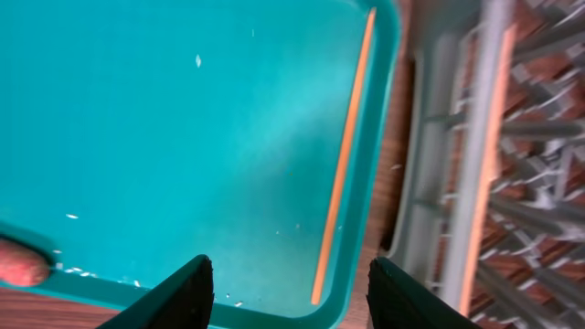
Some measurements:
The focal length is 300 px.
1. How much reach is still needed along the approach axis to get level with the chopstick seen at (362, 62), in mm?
I'd say 171 millimetres.
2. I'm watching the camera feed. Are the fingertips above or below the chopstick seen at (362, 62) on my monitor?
The fingertips appear below the chopstick seen at (362, 62) in the shot.
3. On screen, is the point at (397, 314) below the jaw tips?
Yes.
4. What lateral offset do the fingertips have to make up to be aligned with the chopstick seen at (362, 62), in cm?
5.5 centimetres right or so.
